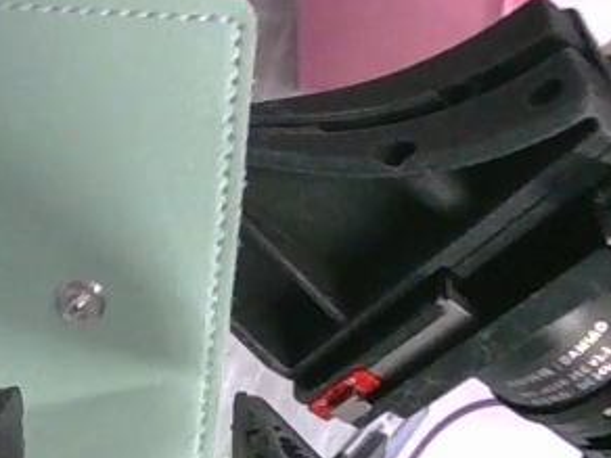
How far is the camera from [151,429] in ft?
0.565

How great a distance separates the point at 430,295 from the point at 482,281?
12mm

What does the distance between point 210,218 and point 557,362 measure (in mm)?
108

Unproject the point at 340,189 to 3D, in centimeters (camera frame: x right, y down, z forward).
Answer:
(0.7, -0.9, 21.5)

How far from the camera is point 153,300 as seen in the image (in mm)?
165

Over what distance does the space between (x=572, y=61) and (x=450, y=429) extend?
0.717 m

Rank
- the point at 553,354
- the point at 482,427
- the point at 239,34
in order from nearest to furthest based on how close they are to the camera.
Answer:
the point at 239,34 < the point at 553,354 < the point at 482,427

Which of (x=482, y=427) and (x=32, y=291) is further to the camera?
(x=482, y=427)

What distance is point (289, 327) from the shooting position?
0.755 ft

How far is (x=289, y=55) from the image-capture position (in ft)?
1.173

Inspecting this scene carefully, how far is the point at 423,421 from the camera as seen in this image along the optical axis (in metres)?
0.884

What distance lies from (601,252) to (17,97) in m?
0.123

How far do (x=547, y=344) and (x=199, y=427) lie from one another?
0.305 ft

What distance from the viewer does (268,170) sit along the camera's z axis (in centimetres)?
21.4

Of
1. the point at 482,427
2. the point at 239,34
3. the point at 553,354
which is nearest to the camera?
the point at 239,34

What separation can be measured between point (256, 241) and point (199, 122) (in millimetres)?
67

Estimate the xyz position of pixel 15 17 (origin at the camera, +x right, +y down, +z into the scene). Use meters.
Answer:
(-0.047, -0.035, 0.145)

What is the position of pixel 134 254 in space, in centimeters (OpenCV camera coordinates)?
(-3.1, 0.5, 16.1)

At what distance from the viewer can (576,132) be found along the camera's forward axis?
0.645 ft

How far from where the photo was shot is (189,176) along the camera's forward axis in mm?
158

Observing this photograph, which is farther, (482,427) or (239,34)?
(482,427)

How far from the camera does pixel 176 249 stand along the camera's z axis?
6.37 inches
